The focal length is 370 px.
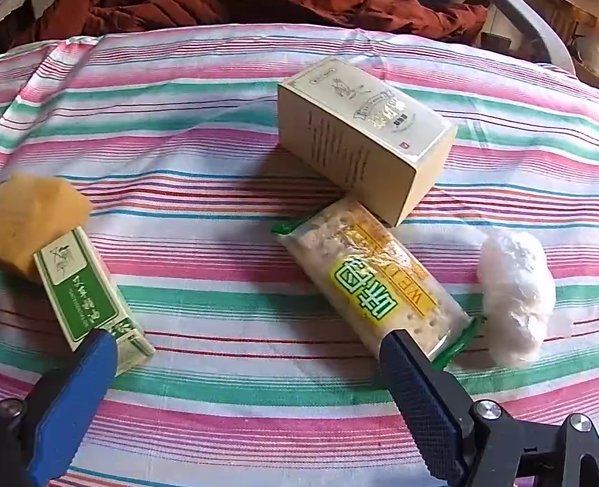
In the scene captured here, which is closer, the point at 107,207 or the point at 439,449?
the point at 439,449

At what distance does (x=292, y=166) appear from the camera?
23.3cm

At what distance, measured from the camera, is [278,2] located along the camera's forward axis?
37.2 centimetres

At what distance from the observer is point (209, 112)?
0.838 ft

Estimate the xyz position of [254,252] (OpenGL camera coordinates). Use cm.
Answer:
(-2.4, -0.5, -19.9)

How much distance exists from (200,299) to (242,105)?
0.152 m

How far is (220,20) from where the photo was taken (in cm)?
40.7

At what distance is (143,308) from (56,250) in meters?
0.055

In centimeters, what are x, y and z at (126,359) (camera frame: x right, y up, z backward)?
(-7.8, -5.5, -14.9)

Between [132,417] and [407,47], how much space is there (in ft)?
1.243

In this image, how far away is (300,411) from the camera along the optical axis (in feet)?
0.512

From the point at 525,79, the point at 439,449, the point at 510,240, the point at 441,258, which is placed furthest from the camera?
the point at 525,79

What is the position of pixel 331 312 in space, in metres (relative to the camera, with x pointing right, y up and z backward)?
(0.017, -0.035, -0.183)

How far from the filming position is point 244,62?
11.50 inches

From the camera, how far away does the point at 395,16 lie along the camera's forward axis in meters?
0.397

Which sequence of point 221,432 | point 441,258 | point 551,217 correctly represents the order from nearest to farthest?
point 221,432 → point 441,258 → point 551,217

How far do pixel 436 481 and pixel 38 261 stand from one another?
0.225 metres

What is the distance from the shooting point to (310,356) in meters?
0.171

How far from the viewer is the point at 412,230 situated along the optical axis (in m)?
0.213

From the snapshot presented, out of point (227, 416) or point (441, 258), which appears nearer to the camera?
point (227, 416)

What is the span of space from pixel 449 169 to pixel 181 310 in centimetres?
19.7

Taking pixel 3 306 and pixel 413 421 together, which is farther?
pixel 3 306

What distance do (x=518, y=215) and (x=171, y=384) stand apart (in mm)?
240
